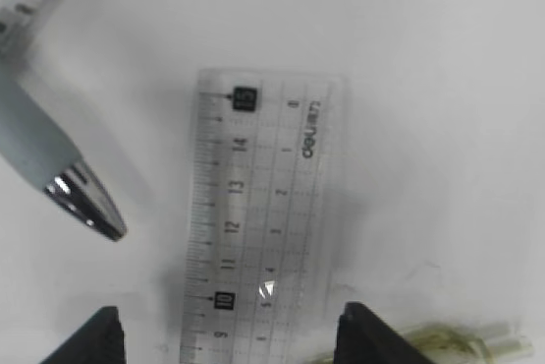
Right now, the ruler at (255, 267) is 1.5 centimetres from the gripper tips.
